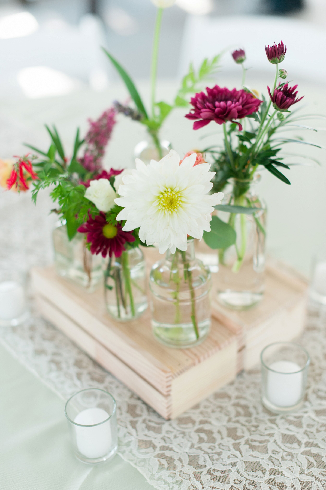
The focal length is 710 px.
The wooden crate seen at (138, 347) to the clear glass bud vase seen at (245, 248), how far? 16.2 centimeters
The glass votive candle holder seen at (92, 425) to the green flower stem seen at (155, 58), how far? 49.6 centimeters
The white pillar candle seen at (93, 434) to pixel (226, 402), how far? 16.5 centimeters
Pixel (52, 290) to pixel (109, 292), how far? 11.2 centimeters
In this image, which is closer: the white pillar candle seen at (93, 434) or the green flower stem seen at (155, 58)? the white pillar candle
